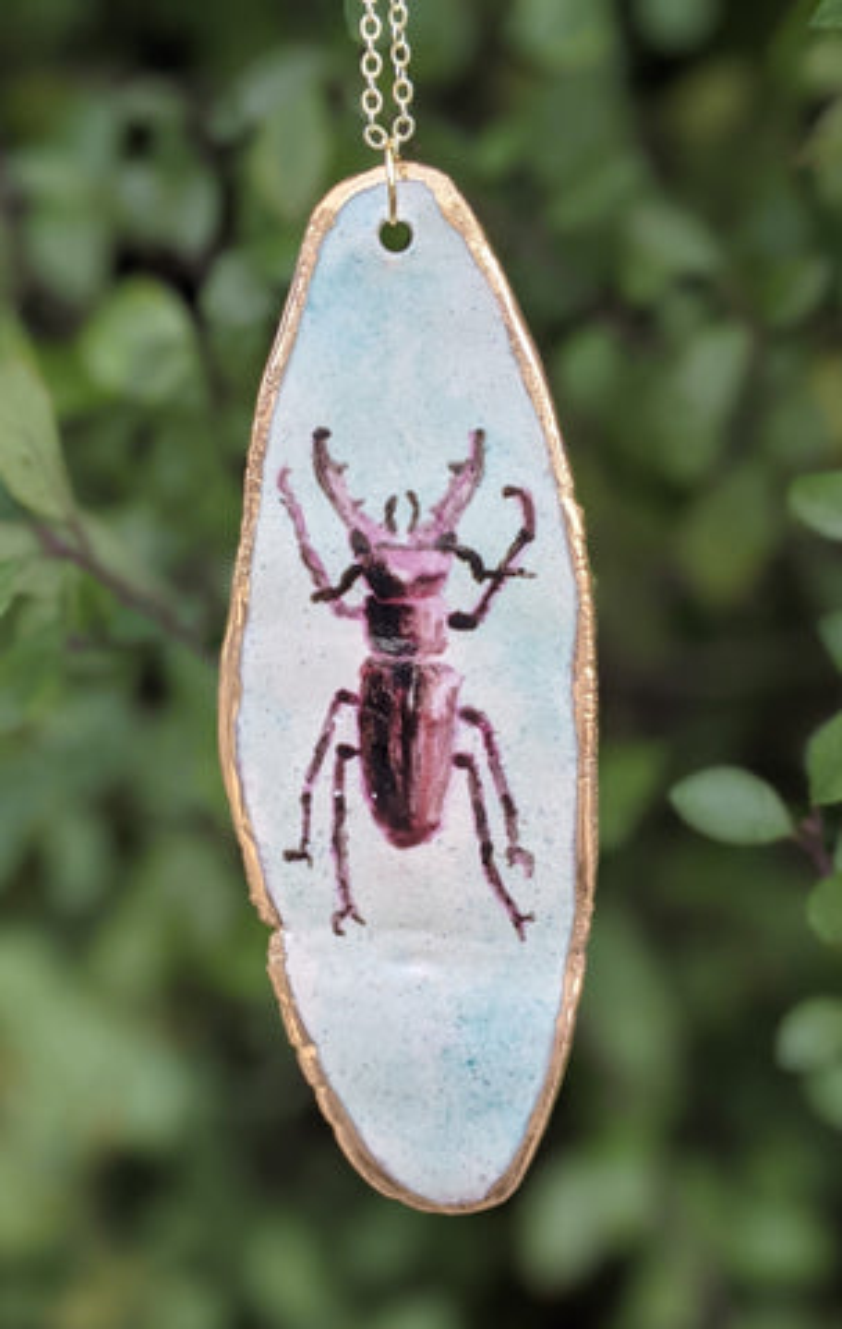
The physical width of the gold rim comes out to 2 cm.
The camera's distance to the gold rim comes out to 15 cm.
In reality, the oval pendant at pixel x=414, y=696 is 2 cm wide.
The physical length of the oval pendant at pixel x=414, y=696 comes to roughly 7 cm.
